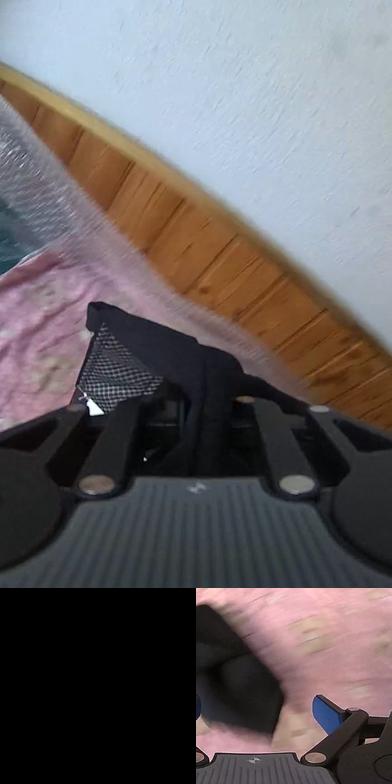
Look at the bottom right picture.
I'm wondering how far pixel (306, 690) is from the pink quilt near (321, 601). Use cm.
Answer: 14.0 cm.
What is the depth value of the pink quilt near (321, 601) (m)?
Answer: 0.278 m.
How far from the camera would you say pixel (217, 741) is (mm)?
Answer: 188 mm.
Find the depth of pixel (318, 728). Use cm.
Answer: 20.3 cm.
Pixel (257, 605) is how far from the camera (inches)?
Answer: 10.6 in.
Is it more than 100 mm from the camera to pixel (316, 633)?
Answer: Yes.
